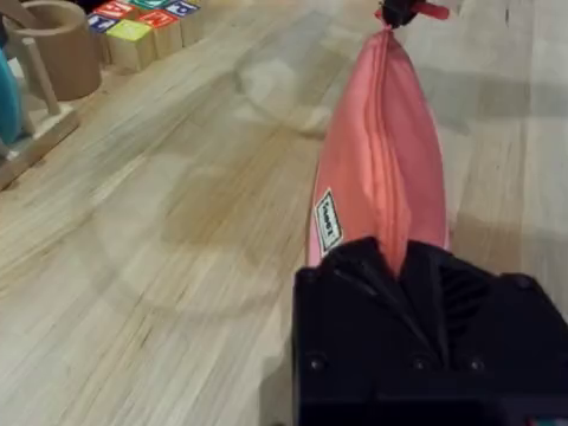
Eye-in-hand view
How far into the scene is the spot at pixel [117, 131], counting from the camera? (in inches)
13.4
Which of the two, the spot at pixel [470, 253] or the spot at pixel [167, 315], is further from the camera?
spot at pixel [470, 253]
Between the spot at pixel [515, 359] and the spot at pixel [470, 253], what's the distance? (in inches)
7.7
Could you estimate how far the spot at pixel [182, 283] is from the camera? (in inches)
10.1
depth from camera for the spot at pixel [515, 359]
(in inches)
4.3
